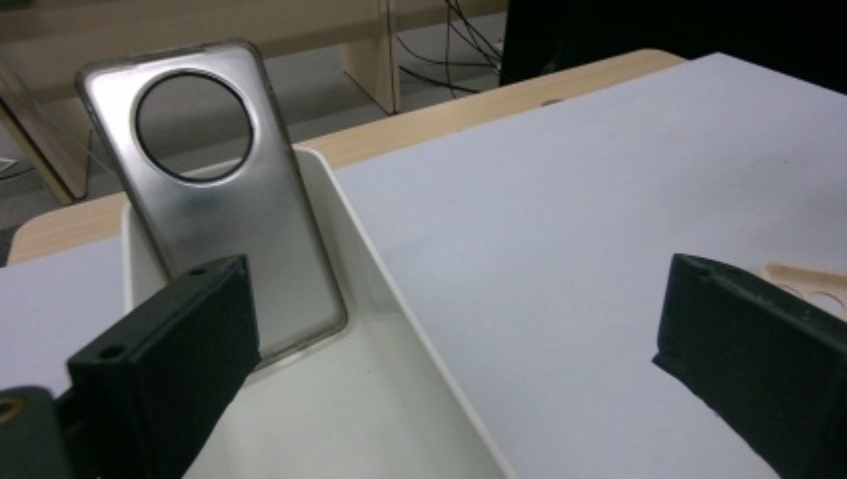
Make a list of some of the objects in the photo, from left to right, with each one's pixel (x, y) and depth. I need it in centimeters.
- white plastic box: [374, 398], 22.9 cm
- beige plastic part: [826, 290], 27.8 cm

